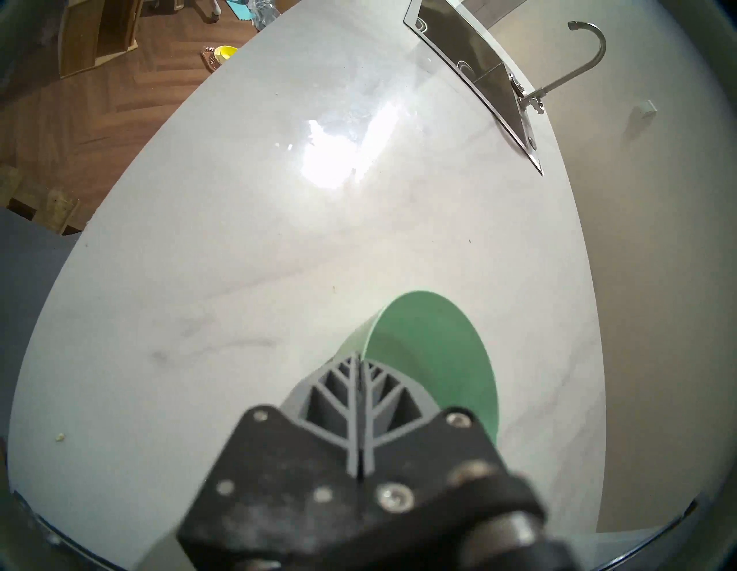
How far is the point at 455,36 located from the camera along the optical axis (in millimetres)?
548

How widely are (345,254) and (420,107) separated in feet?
0.82

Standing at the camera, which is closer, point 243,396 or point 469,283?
point 243,396

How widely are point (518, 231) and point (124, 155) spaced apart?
1.21 metres

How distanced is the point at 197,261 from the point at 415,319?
0.13 metres

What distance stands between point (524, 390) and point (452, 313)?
208mm

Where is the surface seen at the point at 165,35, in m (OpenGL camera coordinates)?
(-0.940, 1.171, -1.002)

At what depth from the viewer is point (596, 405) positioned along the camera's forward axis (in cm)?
47.8

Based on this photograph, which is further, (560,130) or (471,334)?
(560,130)

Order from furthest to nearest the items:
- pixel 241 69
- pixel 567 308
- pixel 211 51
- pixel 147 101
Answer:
pixel 211 51 > pixel 147 101 > pixel 567 308 > pixel 241 69

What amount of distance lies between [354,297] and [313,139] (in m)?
0.13

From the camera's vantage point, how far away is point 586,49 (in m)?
1.12

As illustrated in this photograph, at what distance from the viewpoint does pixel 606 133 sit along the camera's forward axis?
0.96 metres

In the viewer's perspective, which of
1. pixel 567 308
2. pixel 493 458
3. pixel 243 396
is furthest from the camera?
pixel 567 308

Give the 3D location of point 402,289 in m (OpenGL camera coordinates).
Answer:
(0.031, -0.006, -0.225)

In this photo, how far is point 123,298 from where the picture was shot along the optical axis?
0.12 meters

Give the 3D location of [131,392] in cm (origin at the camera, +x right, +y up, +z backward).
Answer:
(-10.3, -4.9, -10.8)

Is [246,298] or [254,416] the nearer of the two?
[254,416]

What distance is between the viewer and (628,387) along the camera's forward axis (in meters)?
0.67

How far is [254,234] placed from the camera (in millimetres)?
163

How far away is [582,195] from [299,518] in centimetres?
135.0

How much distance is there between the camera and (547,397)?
0.34 metres

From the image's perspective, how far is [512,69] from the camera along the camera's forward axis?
0.85 metres
